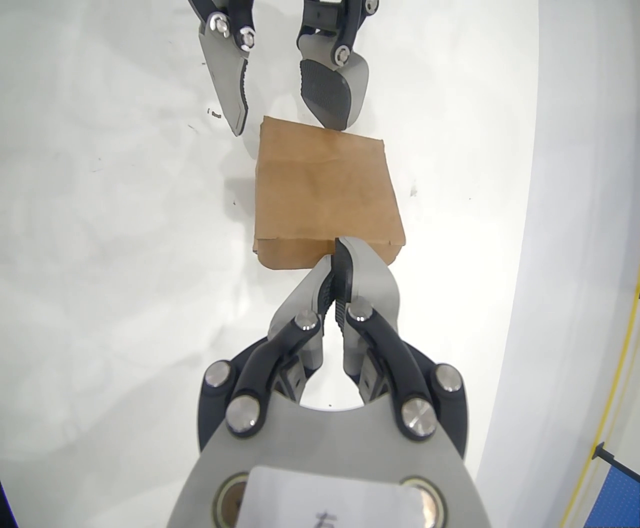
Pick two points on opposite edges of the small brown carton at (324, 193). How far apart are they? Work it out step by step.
Physical size ≈ 7.7 cm
Edge pixels: (255, 192), (395, 196)
Apparent size = sqrt((395 - 255)^2 + (196 - 192)^2) = 140 px
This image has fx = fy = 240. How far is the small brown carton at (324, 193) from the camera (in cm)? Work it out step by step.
Distance = focal length * physical size / apparent size = 240 * 7.7 / 140 = 13.2 cm
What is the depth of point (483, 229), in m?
0.302
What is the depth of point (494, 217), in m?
0.305
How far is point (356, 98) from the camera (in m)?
0.140
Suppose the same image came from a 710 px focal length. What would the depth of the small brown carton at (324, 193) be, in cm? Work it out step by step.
Distance = focal length * physical size / apparent size = 710 * 7.7 / 140 = 39.0 cm
